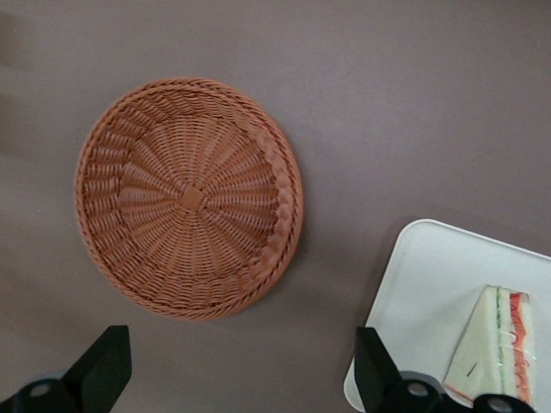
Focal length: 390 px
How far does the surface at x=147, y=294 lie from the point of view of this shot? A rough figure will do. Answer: ~49cm
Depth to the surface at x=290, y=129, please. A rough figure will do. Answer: ~48cm
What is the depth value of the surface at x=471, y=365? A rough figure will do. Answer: ~44cm
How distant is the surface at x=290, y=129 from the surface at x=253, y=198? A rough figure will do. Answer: ~10cm
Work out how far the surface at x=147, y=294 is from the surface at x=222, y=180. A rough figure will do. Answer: ~18cm
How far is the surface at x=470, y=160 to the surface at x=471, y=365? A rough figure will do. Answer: ~24cm
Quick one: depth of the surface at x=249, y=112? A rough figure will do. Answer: ~43cm
